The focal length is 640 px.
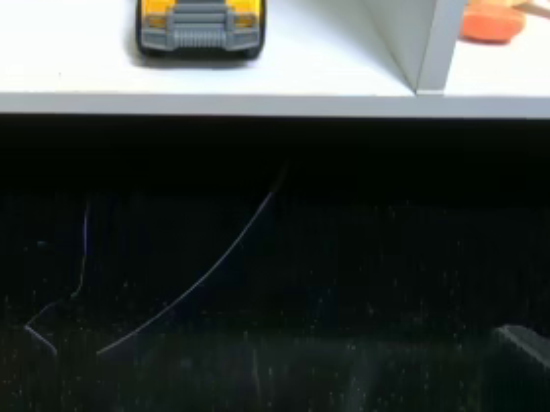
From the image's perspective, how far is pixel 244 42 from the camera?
30.0 centimetres

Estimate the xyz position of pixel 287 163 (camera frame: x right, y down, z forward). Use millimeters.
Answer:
(6, -28, 424)

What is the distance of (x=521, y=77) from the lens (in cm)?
32.7

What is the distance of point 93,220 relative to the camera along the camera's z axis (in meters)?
0.36

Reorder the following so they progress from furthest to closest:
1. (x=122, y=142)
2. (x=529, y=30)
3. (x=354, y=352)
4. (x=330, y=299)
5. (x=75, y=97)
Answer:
(x=122, y=142) → (x=529, y=30) → (x=330, y=299) → (x=354, y=352) → (x=75, y=97)

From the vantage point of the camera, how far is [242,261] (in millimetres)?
344

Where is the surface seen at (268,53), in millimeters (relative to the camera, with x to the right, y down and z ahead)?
(-4, -77, 325)

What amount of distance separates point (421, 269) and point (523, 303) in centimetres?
4.8

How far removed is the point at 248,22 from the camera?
295 millimetres

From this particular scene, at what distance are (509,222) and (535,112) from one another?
0.10 metres

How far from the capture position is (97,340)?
28.8cm

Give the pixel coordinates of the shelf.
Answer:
(12, 51)

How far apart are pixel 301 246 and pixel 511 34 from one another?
155 mm

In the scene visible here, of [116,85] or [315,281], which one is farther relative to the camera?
[315,281]

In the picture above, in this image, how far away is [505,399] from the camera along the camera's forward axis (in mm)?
102

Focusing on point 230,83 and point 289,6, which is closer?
point 230,83

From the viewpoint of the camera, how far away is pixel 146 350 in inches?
11.35

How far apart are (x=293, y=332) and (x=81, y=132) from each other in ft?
0.73
